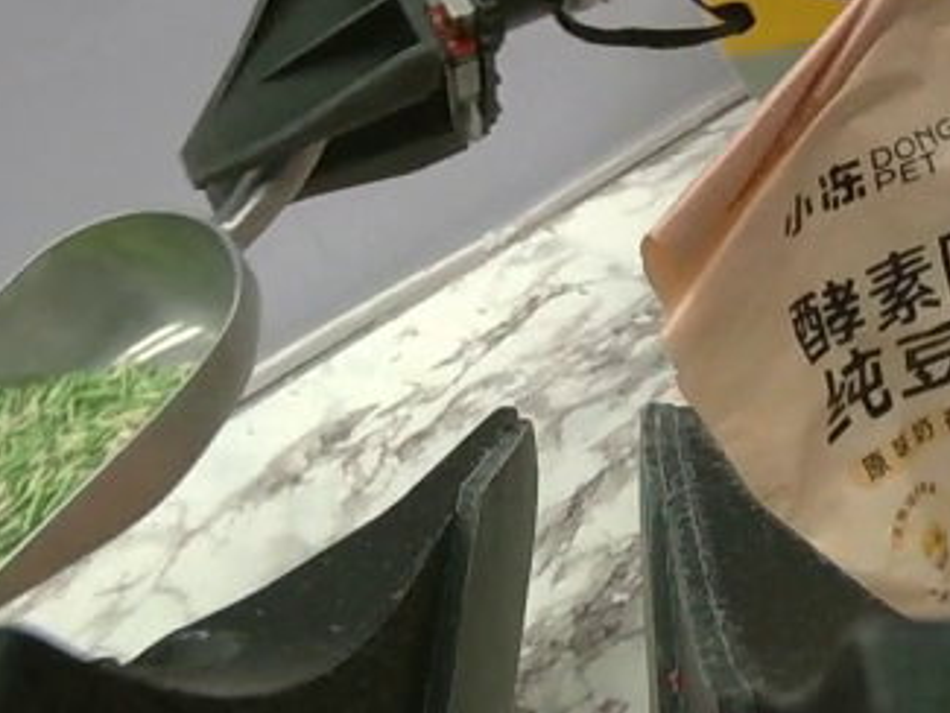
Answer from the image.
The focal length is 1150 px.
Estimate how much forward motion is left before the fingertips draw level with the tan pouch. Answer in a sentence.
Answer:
In the pointing direction, the distance still to close between the jaws and the tan pouch is 14.7 centimetres.
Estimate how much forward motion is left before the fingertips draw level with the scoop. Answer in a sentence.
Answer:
In the pointing direction, the distance still to close between the jaws and the scoop is 13.3 centimetres.
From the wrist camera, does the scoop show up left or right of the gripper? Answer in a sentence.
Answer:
Aligning the TCP with the scoop requires a shift to the left.
